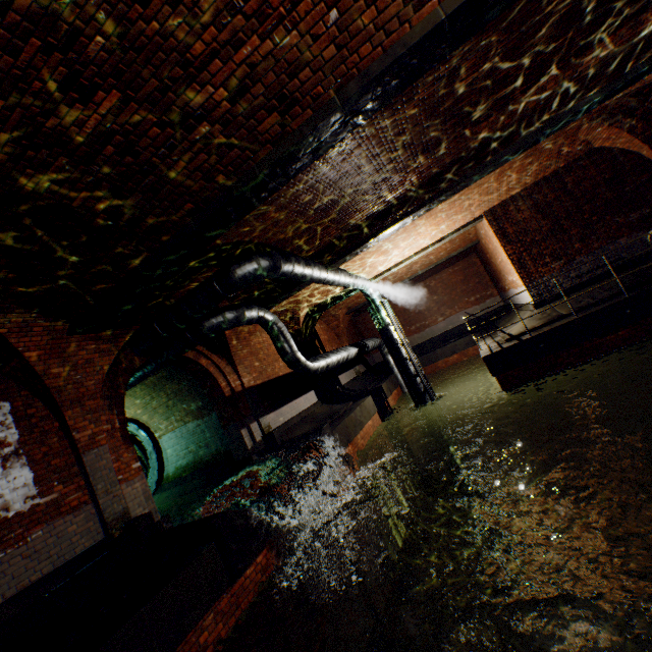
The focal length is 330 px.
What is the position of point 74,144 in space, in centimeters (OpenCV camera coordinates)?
(-249, -181, 324)

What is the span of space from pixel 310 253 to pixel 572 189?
369 inches

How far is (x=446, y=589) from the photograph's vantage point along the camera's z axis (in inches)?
342

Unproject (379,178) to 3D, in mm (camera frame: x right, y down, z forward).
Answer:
(1108, -3050, 6754)

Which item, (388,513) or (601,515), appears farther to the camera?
(388,513)

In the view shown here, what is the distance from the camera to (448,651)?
712 cm

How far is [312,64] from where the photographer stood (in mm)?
3355

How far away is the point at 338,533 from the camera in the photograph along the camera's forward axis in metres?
8.16

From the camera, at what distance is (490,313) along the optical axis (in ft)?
68.7

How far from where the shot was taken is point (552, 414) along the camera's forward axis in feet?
31.4

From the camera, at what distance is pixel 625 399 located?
29.2ft

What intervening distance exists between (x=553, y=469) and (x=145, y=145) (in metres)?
12.3

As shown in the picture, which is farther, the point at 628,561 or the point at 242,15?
the point at 628,561

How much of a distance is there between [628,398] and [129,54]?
12.4 metres

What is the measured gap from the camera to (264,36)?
9.82 feet

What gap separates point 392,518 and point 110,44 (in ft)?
40.5

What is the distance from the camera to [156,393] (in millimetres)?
11836

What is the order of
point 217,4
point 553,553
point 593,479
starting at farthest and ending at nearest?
point 593,479 > point 553,553 > point 217,4

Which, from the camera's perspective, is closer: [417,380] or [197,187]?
[197,187]

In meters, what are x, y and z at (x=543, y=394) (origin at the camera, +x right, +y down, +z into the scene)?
(6.44, 2.04, 9.65)

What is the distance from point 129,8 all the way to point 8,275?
3.86 m

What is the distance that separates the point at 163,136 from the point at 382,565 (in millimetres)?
10699

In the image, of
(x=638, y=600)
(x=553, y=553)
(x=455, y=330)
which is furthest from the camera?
(x=455, y=330)
